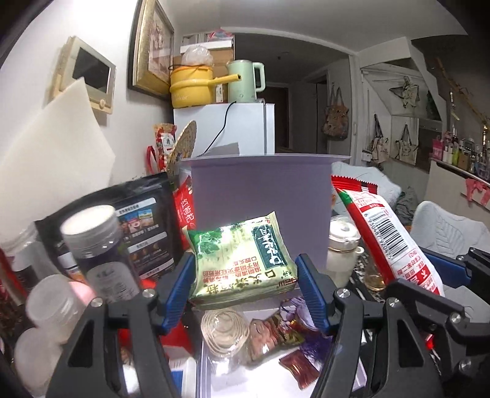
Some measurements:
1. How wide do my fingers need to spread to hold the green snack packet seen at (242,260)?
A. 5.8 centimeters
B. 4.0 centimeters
A
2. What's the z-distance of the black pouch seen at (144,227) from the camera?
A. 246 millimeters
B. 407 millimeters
A
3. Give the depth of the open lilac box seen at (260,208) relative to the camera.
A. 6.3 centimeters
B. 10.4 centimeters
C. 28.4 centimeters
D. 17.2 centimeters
C
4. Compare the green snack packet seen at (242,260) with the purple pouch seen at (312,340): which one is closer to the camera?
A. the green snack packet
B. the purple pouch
A
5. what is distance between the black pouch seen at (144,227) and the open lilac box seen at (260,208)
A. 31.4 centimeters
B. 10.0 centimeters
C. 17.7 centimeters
C
